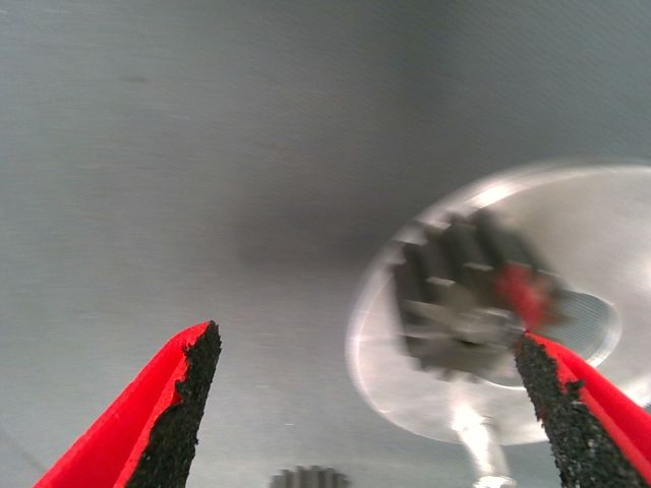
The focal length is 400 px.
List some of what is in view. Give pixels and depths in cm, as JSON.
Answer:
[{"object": "gear", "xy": [463, 300], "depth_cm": 9.3}, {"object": "disc", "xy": [600, 234], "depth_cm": 11.3}]

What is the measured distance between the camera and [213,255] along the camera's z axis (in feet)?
0.403

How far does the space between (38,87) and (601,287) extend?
0.546ft

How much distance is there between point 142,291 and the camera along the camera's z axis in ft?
0.428

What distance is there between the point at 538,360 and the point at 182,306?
0.108 metres

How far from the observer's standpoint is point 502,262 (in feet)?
0.303

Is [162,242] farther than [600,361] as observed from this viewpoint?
No

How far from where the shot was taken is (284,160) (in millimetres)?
105

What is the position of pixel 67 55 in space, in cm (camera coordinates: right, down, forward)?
(-6.0, -4.4, 8.9)

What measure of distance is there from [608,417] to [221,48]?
0.106 meters

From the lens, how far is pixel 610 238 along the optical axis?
4.47 inches

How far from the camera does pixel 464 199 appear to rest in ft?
0.362

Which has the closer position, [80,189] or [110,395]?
[80,189]

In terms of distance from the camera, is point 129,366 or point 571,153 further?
point 129,366

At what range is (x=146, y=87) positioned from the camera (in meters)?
0.094

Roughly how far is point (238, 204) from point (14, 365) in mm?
118

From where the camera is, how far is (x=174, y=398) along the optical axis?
70 millimetres

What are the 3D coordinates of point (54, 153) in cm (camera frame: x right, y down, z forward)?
(-7.3, -2.5, 10.2)
